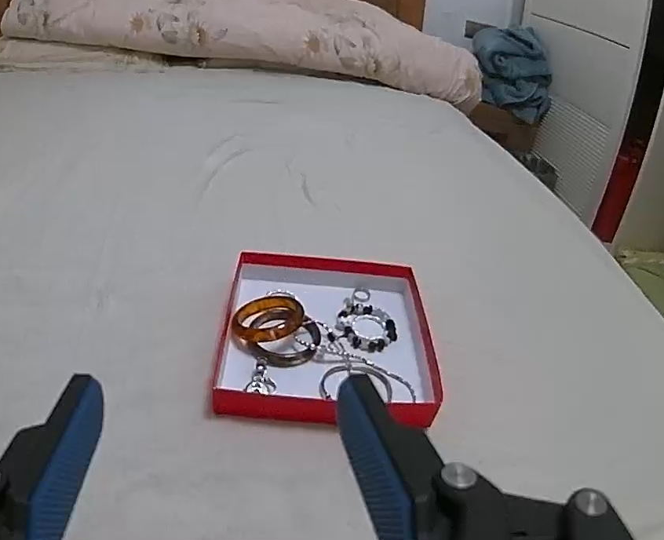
estimated 3D distance, point (86,89) to point (377,140):
79 centimeters.
Distance (point (53,311), point (78,83)):
102 centimeters.
point (548,130) observed depth:
178 centimeters.
dist point (162,432) to point (548,130):
188 centimeters.
point (377,140) or point (397,311) nearer camera:
Point (397,311).
point (162,432) depth:
38 centimeters.
distance camera to point (78,83):
117 centimeters.
point (53,311) depth from viewpoint:
46 centimeters.
